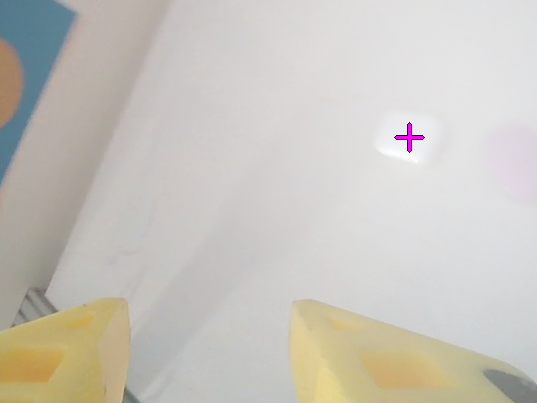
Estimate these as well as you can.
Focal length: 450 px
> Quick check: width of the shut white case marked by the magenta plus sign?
I'd say 5.7 cm.
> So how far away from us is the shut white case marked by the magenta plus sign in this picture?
It's roughly 40.4 cm from the lens.
